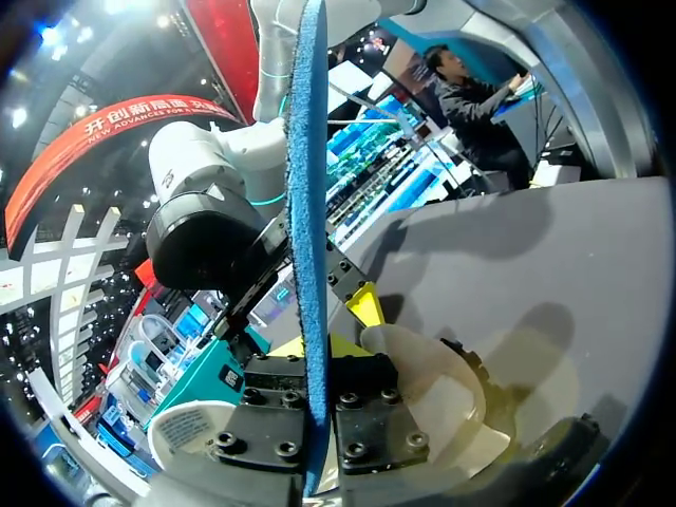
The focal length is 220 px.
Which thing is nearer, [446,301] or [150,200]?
[446,301]

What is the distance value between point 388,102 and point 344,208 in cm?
136.7

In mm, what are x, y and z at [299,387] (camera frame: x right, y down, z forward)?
(-11, 50, 72)

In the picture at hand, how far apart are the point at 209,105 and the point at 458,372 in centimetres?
570.4

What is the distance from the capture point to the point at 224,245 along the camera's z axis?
0.144 meters

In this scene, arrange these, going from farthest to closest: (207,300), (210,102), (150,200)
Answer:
(207,300), (150,200), (210,102)

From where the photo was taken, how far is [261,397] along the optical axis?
0.064 metres

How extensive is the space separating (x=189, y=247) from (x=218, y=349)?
41.3 centimetres

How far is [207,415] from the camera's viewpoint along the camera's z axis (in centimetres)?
9.2

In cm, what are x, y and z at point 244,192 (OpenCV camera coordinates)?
(-9.6, -6.7, 23.3)

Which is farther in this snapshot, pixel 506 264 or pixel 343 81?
pixel 343 81

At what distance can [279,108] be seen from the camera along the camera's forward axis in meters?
0.472

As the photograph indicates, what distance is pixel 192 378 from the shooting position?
295mm

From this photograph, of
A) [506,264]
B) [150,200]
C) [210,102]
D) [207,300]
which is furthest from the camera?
[207,300]

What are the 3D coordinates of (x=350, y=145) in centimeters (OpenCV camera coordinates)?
(21.9, -118.8, 226.9)

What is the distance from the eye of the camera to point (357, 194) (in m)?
2.365

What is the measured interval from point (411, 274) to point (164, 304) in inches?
266.32

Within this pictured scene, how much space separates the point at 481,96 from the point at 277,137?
134.0 centimetres

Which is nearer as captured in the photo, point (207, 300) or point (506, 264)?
point (506, 264)

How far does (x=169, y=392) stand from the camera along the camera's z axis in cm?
42.4

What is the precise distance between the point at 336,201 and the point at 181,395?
2272 mm

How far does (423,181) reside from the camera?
2307 millimetres

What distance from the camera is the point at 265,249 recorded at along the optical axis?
0.159 m
